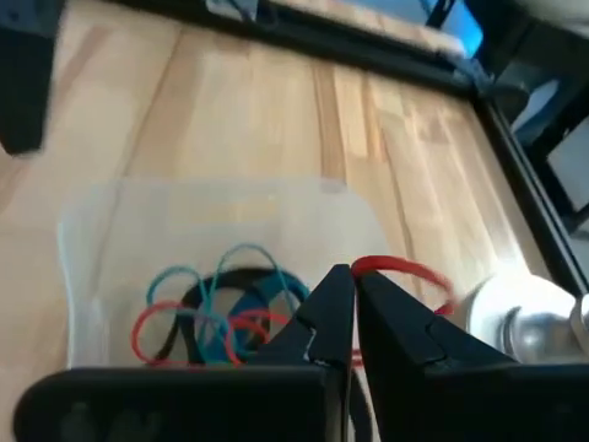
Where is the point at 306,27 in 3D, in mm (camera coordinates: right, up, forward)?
(14, 219, 451)

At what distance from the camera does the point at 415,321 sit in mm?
72

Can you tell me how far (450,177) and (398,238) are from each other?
0.114 metres

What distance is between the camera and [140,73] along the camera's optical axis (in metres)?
0.351

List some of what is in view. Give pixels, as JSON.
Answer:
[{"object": "red rubber band", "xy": [409, 268]}]

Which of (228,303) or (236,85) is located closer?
(228,303)

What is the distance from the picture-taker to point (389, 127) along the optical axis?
15.97 inches

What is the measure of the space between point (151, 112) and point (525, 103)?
0.437 metres

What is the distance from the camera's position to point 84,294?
224 mm

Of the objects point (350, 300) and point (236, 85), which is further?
point (236, 85)

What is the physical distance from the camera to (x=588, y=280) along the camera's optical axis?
0.314 m

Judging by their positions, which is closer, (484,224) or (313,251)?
(313,251)

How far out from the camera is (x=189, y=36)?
0.407 m

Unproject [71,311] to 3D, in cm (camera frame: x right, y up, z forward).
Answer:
(-11.6, -4.7, 21.7)

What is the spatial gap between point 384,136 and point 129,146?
232mm

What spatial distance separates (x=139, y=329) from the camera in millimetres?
219

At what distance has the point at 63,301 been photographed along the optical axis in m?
0.219
